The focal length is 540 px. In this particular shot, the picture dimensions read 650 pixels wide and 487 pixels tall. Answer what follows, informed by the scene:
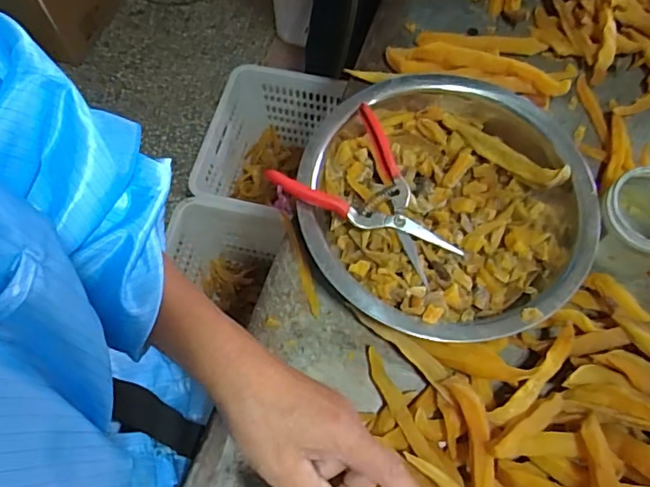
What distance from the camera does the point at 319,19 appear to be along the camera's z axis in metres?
1.103

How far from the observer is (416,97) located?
590 mm

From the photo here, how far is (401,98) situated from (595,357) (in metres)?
0.329

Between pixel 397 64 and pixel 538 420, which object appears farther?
pixel 397 64

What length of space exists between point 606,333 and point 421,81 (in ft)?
1.003

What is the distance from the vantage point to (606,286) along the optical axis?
520mm

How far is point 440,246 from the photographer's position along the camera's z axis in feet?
1.637

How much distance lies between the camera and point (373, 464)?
0.308 meters

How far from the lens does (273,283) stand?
0.542 m

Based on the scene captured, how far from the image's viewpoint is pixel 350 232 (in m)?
0.514

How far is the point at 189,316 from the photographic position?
309 millimetres

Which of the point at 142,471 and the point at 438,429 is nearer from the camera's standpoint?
the point at 142,471

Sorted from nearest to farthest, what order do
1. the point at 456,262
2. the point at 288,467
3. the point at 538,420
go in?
1. the point at 288,467
2. the point at 538,420
3. the point at 456,262

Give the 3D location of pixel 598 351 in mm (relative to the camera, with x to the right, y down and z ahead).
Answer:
(250, 99, 490)

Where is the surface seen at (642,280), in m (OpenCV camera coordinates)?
(0.324, 0.038, 0.548)

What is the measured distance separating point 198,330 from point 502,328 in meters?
0.272

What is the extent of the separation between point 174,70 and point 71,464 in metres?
1.612

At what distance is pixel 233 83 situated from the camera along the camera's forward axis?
47.32 inches

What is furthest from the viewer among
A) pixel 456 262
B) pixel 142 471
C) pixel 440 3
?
pixel 440 3

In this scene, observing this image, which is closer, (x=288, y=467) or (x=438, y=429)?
(x=288, y=467)

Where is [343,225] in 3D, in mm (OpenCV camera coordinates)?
(18, -17, 521)

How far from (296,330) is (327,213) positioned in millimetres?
119

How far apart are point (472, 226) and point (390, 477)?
0.914ft
